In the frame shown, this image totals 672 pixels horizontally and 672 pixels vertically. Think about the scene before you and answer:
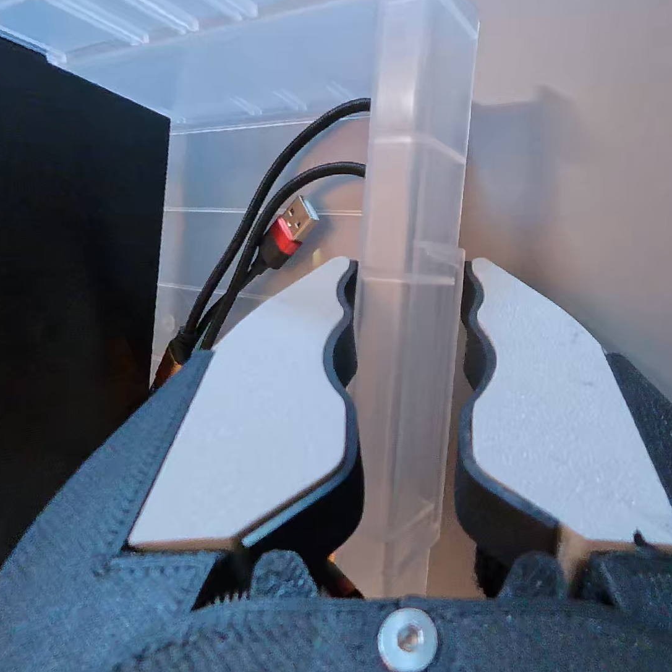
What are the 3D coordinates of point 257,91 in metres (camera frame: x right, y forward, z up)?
(-0.026, 0.173, 0.086)

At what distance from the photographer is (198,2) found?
130 millimetres

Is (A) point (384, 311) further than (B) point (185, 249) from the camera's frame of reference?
No

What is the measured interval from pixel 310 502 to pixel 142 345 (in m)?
0.174

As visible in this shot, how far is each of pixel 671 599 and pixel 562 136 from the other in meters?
0.122

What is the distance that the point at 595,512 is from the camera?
63 millimetres

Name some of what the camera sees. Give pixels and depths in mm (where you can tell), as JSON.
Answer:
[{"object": "loose red USB plug", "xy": [292, 229], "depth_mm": 180}, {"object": "black divider panel", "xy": [43, 285], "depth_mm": 188}, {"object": "clear plastic bin", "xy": [415, 156]}]

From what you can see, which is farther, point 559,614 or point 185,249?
point 185,249

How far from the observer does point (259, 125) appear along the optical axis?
0.196m

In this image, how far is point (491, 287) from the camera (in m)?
0.108

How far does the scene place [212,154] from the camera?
213 mm

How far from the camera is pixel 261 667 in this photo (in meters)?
0.052

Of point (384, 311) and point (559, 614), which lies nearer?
point (559, 614)

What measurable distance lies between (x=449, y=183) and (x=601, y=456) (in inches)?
2.93

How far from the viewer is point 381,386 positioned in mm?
118

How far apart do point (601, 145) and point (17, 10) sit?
0.172m

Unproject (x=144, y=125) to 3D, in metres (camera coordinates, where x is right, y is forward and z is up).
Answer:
(-0.073, 0.205, 0.085)

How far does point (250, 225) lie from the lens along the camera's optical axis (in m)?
0.188
